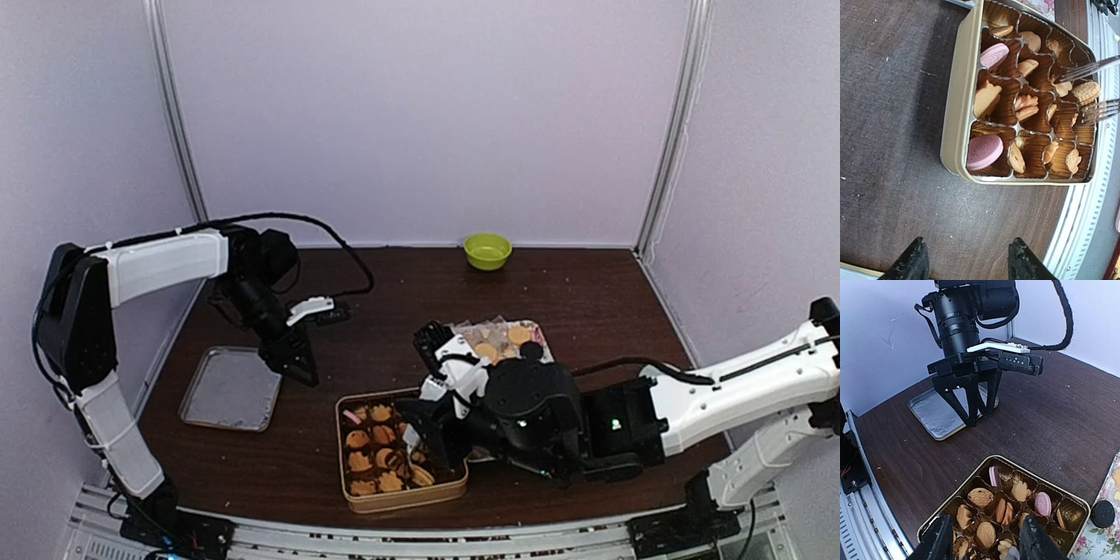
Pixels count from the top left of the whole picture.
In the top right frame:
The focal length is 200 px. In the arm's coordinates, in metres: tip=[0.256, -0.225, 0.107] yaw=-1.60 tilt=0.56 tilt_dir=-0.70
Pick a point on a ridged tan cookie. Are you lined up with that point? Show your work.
Ridged tan cookie: at (1087, 91)
Going straight down, the gripper lands at: (931, 199)
Offset right in the image ≈ 0.173 m
Offset up in the image ≈ 0.119 m
Image right, in the arm's axes = (cos(yaw), sin(yaw)) = (cos(-1.60), sin(-1.60)) = (-0.029, -1.000)
Image up, in the arm's axes = (-sin(yaw), cos(yaw)) = (1.000, -0.029)
Move = offset right × image right + offset up × image up = 0.173 × (-0.029, -1.000) + 0.119 × (1.000, -0.029) = (0.114, -0.176) m
New position = tip + move = (0.256, -0.225) + (0.114, -0.176) = (0.370, -0.401) m
Length of the move = √(0.114² + (-0.176)²) = 0.210 m
Lined up (within 0.02 m)? 0.210 ≥ 0.02, so no
